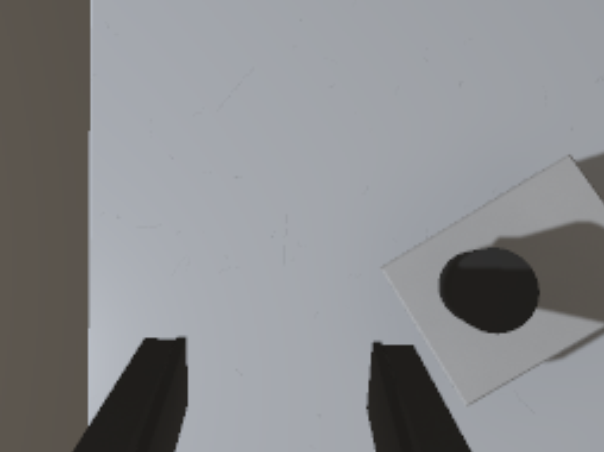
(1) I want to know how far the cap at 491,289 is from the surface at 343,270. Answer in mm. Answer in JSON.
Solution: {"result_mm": 85}
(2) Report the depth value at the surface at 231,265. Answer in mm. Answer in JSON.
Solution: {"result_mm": 243}
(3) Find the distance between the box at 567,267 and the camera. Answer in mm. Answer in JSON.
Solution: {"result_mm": 187}
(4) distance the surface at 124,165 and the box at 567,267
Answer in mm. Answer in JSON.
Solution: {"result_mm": 187}
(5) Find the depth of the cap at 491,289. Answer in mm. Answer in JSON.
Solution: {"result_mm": 159}
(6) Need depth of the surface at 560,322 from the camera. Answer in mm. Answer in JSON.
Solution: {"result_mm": 186}
